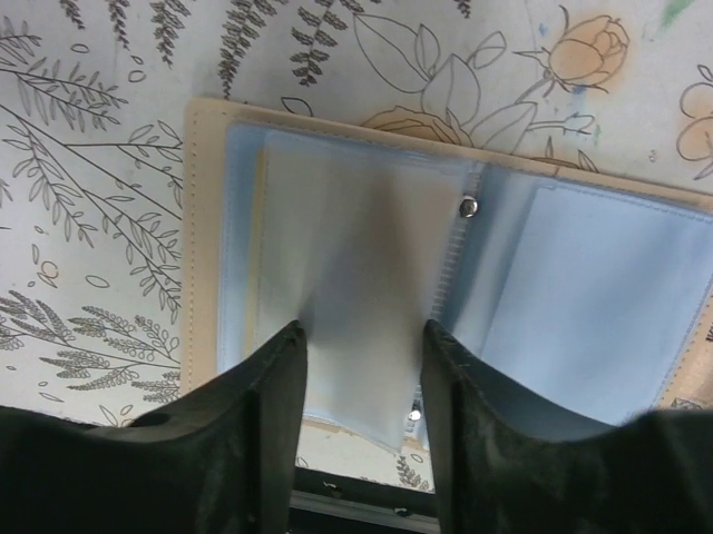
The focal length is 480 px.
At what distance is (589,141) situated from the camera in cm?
12.9

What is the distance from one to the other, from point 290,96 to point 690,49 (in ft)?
0.339

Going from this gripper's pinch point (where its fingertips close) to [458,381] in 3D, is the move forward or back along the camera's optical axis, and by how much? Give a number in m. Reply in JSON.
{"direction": "back", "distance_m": 0.057}

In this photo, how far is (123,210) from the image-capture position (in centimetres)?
15.1

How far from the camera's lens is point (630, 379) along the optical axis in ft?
0.463

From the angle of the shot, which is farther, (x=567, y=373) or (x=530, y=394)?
(x=567, y=373)

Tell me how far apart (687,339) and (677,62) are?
0.255ft

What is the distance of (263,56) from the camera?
130 millimetres

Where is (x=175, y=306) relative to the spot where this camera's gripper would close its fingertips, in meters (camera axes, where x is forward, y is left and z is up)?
(0.012, 0.062, 0.007)

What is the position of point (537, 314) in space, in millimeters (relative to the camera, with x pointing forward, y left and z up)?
(137, -52, -14)

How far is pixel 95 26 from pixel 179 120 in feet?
0.106

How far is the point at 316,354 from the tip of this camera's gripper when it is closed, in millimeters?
17

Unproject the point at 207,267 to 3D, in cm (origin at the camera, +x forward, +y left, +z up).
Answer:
(15.5, 4.7, 0.0)

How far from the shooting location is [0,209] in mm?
155

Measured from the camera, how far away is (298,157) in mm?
132

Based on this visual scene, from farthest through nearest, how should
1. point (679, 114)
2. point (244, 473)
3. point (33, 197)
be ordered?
point (33, 197) → point (679, 114) → point (244, 473)

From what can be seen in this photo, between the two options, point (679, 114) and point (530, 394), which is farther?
point (679, 114)

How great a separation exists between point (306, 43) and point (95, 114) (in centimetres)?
6.6

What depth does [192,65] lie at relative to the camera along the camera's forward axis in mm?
133

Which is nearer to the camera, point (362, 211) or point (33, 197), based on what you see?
point (362, 211)

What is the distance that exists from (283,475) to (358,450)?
0.079 m

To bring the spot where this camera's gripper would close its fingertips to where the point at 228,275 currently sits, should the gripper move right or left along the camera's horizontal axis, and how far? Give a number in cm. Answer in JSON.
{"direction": "left", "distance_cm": 4.2}

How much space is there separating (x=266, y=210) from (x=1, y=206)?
90 mm

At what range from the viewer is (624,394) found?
0.143 m

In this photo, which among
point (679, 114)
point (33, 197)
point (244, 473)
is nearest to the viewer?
point (244, 473)

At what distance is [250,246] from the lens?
0.146 meters

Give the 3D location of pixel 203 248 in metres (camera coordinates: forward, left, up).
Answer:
(0.153, 0.048, 0.006)
